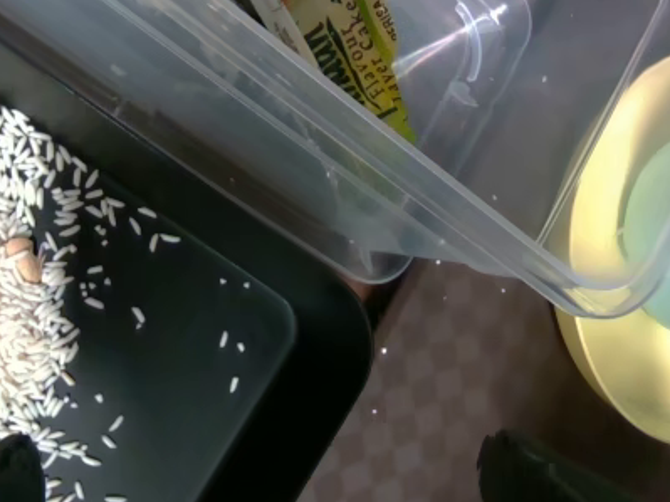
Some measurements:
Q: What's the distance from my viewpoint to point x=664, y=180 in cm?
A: 26.5
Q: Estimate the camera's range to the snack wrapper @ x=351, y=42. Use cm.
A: 19.0
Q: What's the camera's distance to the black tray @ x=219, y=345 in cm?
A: 19.5
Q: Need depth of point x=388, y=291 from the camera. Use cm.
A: 22.3
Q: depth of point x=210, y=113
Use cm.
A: 16.6
